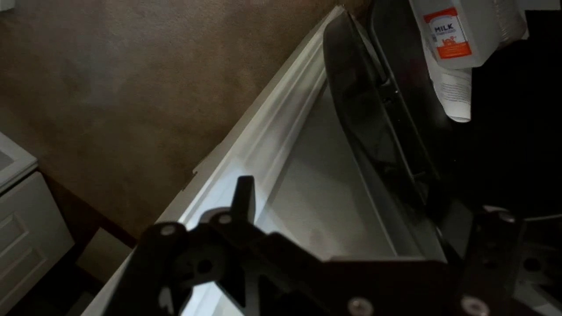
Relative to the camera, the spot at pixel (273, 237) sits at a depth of 0.1 m.
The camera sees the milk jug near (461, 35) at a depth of 0.6 m.
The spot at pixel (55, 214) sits 2.2 m from the camera.
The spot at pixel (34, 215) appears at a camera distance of 2.0 m.
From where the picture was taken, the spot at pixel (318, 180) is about 0.4 m away.
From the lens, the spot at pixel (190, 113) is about 1.3 m away.
